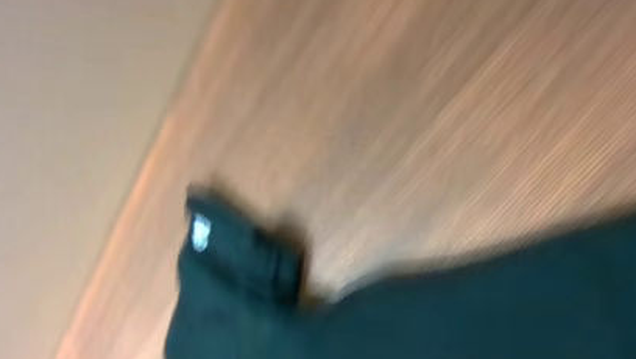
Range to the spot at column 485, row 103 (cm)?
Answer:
About 26.9 centimetres from the camera.
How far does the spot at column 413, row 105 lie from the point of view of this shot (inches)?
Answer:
It's roughly 11.9 inches from the lens.
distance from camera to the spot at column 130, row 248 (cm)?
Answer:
Close to 54.6 centimetres.
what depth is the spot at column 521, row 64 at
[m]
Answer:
The camera is 0.256 metres from the spot at column 521, row 64.
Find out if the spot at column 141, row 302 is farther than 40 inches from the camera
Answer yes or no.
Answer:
no
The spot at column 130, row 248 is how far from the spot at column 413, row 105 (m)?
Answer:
The distance is about 0.371 metres.
